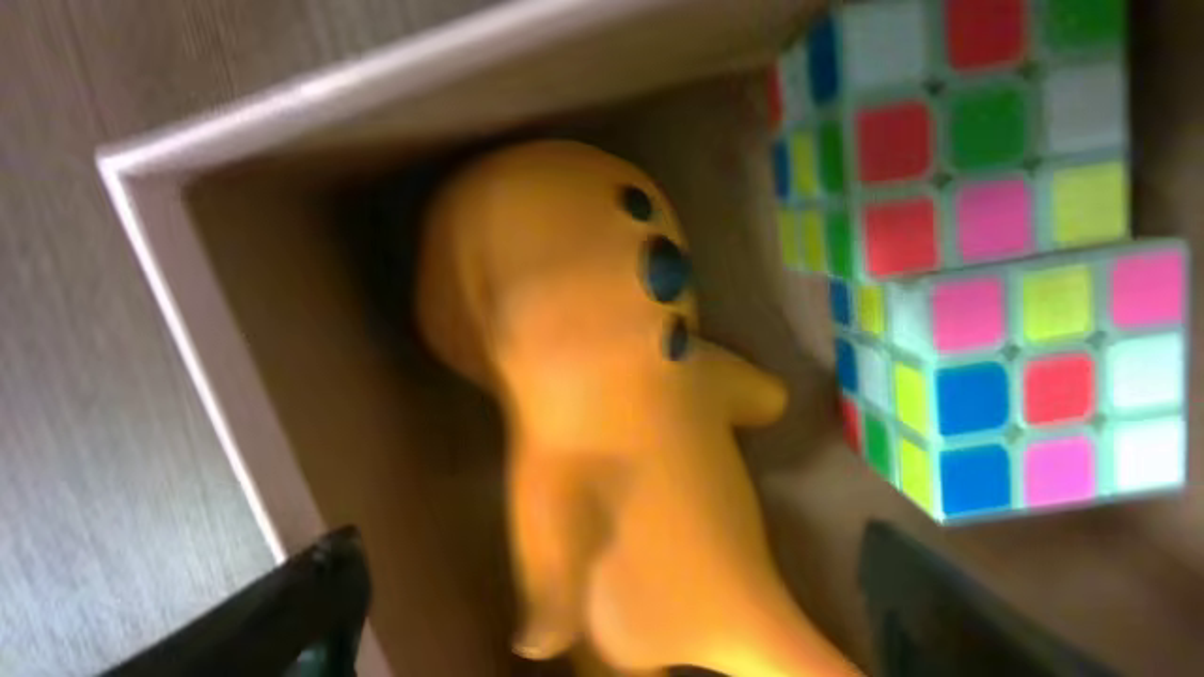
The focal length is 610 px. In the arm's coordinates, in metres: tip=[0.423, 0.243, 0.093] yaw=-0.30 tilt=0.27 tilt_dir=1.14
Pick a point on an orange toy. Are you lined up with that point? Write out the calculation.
Orange toy: pixel (557, 318)
Where the gripper would land: (589, 455)
Offset right in the image ≈ -0.008 m
Offset up in the image ≈ 0.031 m
Image right, in the arm's axes = (cos(yaw), sin(yaw)) = (cos(-0.30), sin(-0.30)) = (0.955, -0.296)
Image up, in the arm's axes = (-sin(yaw), cos(yaw)) = (0.296, 0.955)
Move = offset right × image right + offset up × image up = -0.008 × (0.955, -0.296) + 0.031 × (0.296, 0.955) = (0.002, 0.032) m
Target = tip + move = (0.423, 0.243) + (0.002, 0.032) = (0.425, 0.275) m
Length of the move = √(0.002² + 0.032²) = 0.032 m
Lined up (within 0.02 m)? 0.032 ≥ 0.02, so no
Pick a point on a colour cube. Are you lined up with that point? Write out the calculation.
Colour cube: pixel (1013, 360)
Where the gripper would land: (589, 455)
Offset right in the image ≈ 0.092 m
Offset up in the image ≈ 0.024 m
Image right, in the arm's axes = (cos(yaw), sin(yaw)) = (cos(-0.30), sin(-0.30)) = (0.955, -0.296)
Image up, in the arm's axes = (-sin(yaw), cos(yaw)) = (0.296, 0.955)
Move = offset right × image right + offset up × image up = 0.092 × (0.955, -0.296) + 0.024 × (0.296, 0.955) = (0.095, -0.004) m
Target = tip + move = (0.423, 0.243) + (0.095, -0.004) = (0.518, 0.239) m
Length of the move = √(0.095² + (-0.004)²) = 0.095 m
Lined up (within 0.02 m)? 0.095 ≥ 0.02, so no
